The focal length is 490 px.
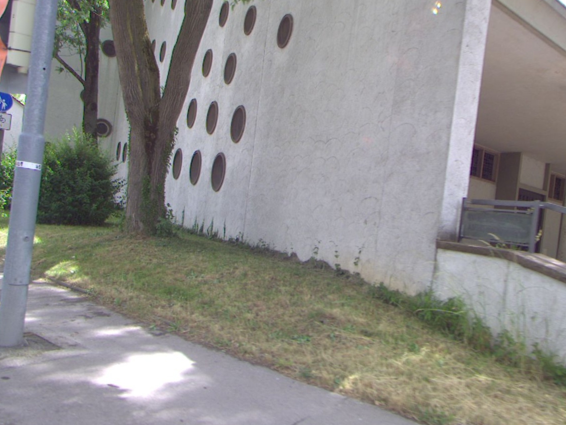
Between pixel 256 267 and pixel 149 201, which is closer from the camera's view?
pixel 256 267

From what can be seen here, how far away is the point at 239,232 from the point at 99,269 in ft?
14.2

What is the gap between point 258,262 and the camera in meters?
7.84

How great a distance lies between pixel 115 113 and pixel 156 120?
20889 mm

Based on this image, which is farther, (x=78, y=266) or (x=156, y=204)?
(x=156, y=204)

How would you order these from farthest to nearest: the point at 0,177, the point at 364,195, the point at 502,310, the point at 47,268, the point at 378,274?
the point at 0,177 → the point at 47,268 → the point at 364,195 → the point at 378,274 → the point at 502,310

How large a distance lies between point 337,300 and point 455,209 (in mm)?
1774

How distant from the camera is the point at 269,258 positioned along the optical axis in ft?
30.1

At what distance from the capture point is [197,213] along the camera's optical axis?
14.3m

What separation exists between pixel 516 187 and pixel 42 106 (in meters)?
15.5

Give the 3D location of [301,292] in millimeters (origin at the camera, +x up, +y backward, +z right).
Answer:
(-970, -6195, 243)

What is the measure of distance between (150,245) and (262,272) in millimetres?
2605

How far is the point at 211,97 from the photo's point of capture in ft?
46.9

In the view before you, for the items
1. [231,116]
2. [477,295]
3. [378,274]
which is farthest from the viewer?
[231,116]

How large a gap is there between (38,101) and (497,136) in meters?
13.1

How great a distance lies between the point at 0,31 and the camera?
4.72 metres

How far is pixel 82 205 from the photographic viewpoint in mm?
12470

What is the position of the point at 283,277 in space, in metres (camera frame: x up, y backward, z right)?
(-0.87, -6.82, 0.01)

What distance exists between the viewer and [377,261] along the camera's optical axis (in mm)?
6596

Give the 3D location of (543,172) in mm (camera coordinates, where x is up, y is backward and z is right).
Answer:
(1433, -17526, 9642)

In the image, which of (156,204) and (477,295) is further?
(156,204)

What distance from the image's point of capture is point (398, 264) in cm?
622

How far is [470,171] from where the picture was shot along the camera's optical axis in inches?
233
